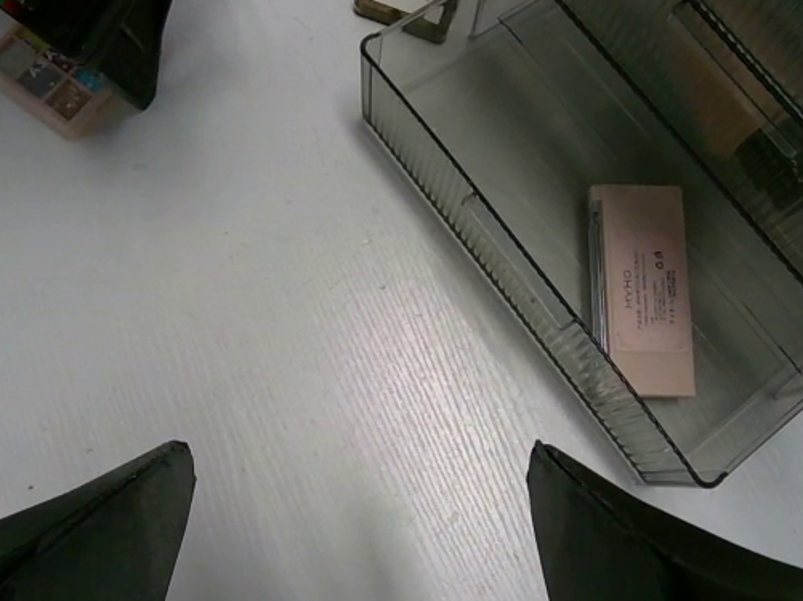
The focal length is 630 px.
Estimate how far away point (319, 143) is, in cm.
32.4
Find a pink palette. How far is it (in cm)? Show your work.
Position in the image: (640, 289)
Opposite edges: (592, 293), (688, 288)
Apparent size = √((688 − 592)² + (293 − 288)²) = 96 px
True size ≈ 4.6 cm
Depth = focal length × true size / apparent size = 630 × 4.6 / 96 = 30.2 cm
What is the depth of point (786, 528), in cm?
30.0
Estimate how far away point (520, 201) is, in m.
0.323
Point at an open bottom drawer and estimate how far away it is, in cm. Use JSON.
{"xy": [483, 236], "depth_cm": 28.8}
